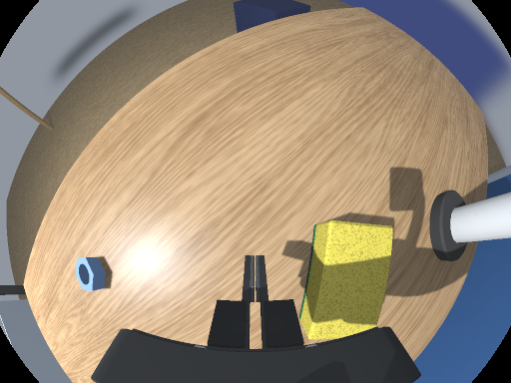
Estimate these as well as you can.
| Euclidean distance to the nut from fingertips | 0.179 m |
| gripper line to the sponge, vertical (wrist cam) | 0.009 m down |
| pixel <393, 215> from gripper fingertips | 0.147 m |
